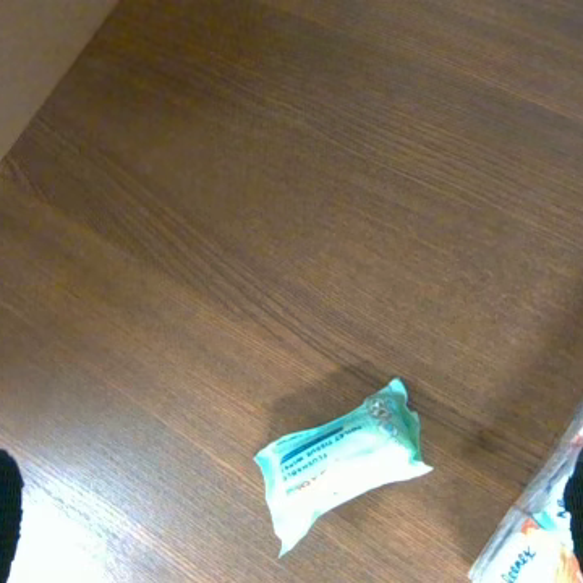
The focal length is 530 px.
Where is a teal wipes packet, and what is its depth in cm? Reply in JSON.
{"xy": [331, 462], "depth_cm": 33.8}
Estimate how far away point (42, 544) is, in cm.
40.1
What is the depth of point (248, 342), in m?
0.419
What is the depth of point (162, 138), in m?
0.491
